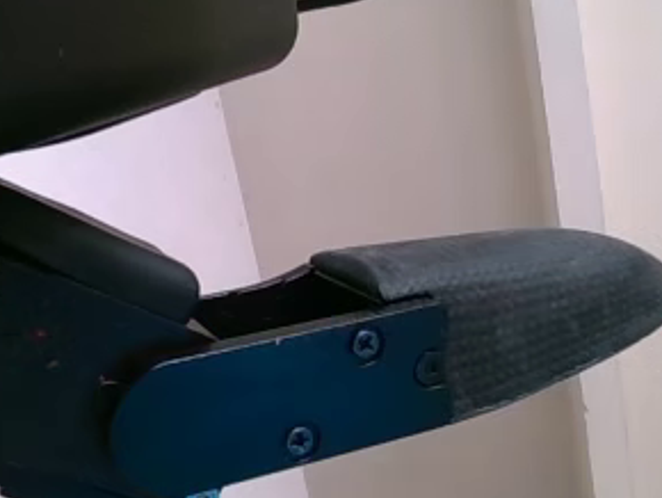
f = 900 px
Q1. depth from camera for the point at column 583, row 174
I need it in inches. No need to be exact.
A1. Roughly 23 in.

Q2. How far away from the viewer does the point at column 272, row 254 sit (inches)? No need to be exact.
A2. Roughly 25 in.

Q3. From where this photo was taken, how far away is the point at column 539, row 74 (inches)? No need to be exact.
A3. Roughly 22 in.

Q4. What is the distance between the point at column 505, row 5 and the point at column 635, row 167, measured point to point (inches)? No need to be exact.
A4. Roughly 6 in.

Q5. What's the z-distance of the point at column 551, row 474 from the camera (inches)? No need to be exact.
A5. Roughly 26 in.

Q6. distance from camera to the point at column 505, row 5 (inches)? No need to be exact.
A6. Roughly 23 in.

